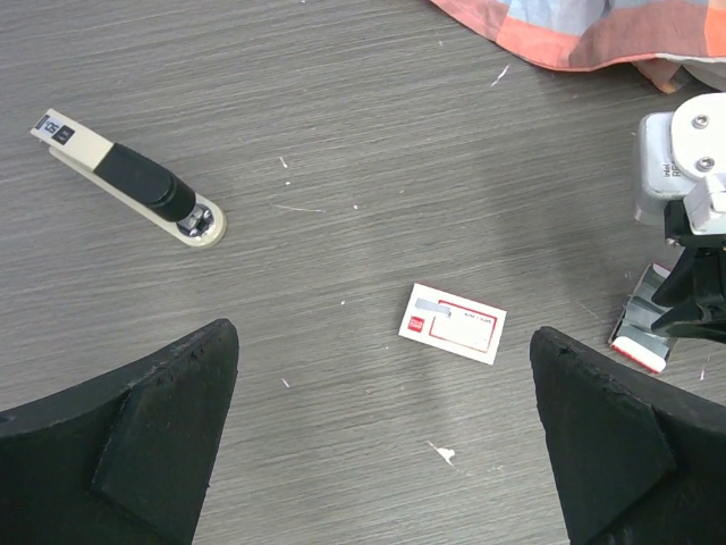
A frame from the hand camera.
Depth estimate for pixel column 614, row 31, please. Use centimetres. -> 32 centimetres
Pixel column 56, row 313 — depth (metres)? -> 0.37 metres
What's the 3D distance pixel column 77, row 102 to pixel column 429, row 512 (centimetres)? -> 41 centimetres
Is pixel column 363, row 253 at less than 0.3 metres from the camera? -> No
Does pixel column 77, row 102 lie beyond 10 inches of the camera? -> Yes
